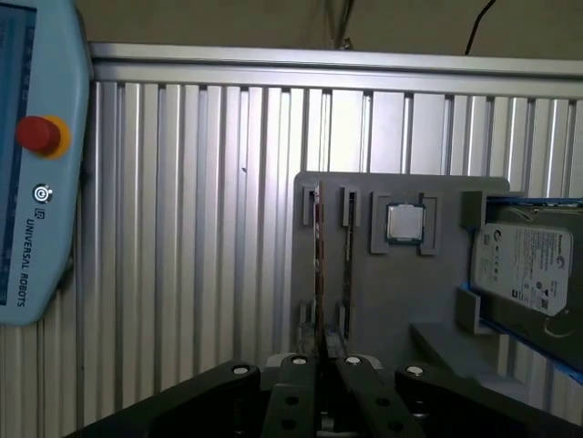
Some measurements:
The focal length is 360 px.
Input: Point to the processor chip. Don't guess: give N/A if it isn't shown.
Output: (x=404, y=223)
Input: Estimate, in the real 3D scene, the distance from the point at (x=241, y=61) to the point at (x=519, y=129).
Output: About 27.4 cm.
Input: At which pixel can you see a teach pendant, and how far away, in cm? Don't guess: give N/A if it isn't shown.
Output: (x=27, y=182), 31.0 cm
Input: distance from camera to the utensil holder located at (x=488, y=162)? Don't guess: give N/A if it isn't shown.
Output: N/A
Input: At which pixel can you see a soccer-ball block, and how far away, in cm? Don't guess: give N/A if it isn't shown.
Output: N/A
